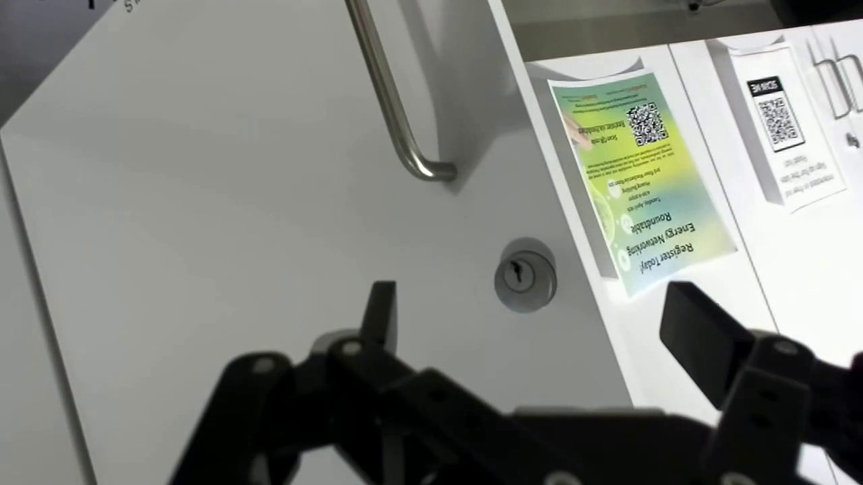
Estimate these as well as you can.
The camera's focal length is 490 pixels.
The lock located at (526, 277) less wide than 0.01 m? No.
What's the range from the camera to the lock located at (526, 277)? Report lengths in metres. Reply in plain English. The camera is 0.180 m from the lock located at (526, 277).
